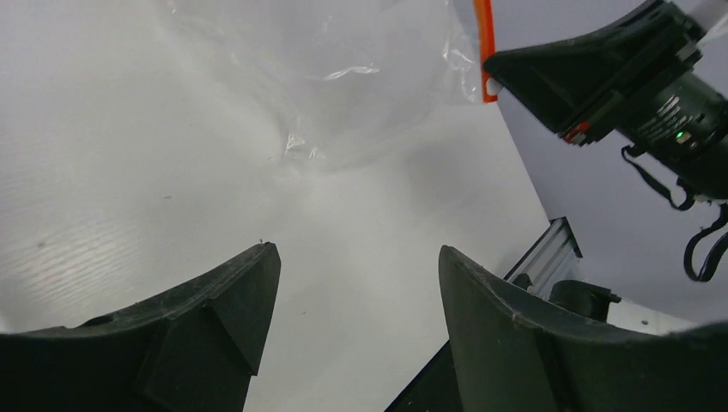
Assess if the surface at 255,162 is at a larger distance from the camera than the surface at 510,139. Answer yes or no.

no

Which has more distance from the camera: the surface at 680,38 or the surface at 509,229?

the surface at 509,229

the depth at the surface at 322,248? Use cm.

about 40.8 cm

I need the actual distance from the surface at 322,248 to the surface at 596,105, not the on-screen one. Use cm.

about 28.3 cm

